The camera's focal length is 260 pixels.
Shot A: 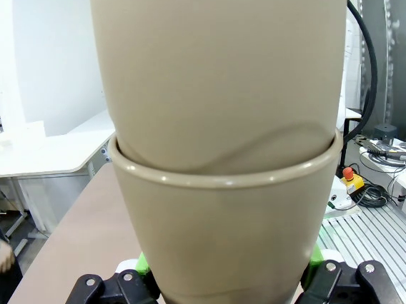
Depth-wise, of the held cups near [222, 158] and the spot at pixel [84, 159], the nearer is the held cups near [222, 158].
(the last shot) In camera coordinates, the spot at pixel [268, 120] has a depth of 0.061 meters.
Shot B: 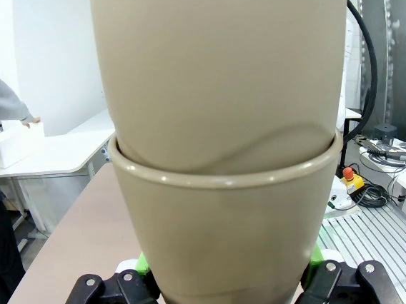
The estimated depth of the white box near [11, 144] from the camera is 1.126 meters.
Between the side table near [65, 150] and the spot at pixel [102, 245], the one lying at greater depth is the side table near [65, 150].
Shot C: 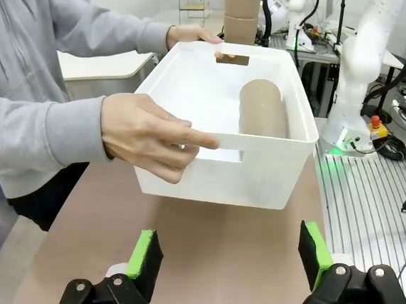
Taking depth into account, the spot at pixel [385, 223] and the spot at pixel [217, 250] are 0.555 meters apart.
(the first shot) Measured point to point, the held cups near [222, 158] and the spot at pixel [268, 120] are 0.015 meters apart.
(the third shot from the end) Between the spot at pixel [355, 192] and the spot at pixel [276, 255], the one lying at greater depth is the spot at pixel [355, 192].
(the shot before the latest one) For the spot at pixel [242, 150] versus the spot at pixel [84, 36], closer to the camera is the spot at pixel [242, 150].
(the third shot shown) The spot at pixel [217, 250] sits 0.478 meters from the camera.
